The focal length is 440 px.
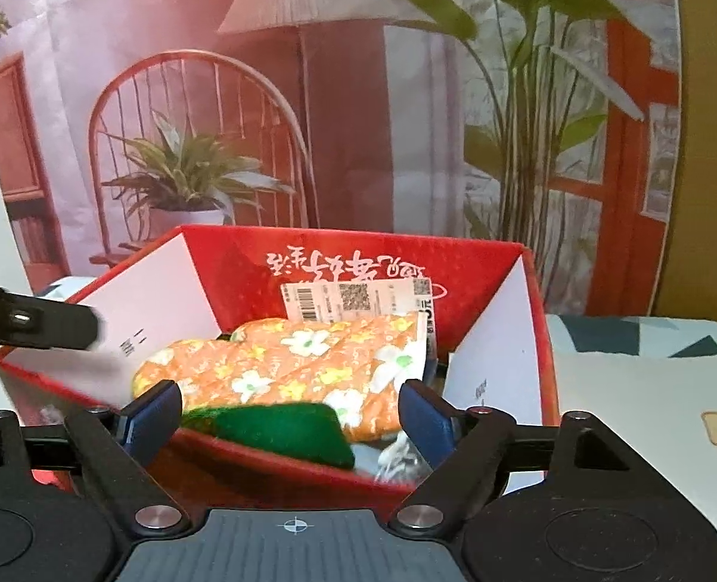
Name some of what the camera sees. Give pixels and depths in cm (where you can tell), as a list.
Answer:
- green soft toy (279, 432)
- red box (541, 342): 21.7 cm
- quilted floral cloth mitt (288, 366): 31.9 cm

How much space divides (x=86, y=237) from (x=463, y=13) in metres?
0.77

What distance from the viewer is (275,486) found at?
6.24 inches

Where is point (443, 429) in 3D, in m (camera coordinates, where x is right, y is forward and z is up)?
(0.022, 0.106, -0.034)

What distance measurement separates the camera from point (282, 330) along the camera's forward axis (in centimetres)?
36.2

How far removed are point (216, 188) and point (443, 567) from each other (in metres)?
0.67

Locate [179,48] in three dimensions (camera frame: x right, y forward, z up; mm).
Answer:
(-251, 545, 357)

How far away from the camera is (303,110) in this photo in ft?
1.84

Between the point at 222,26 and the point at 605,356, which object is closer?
the point at 605,356

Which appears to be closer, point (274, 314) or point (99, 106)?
point (274, 314)

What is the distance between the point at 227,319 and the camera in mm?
428

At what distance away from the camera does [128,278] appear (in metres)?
0.33

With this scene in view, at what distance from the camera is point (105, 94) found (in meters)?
0.60

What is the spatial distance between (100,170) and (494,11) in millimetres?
680

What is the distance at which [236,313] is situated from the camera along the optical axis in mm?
421

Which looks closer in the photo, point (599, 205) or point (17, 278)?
point (599, 205)

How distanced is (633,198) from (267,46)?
1.730 ft

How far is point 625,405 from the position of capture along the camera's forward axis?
338 millimetres
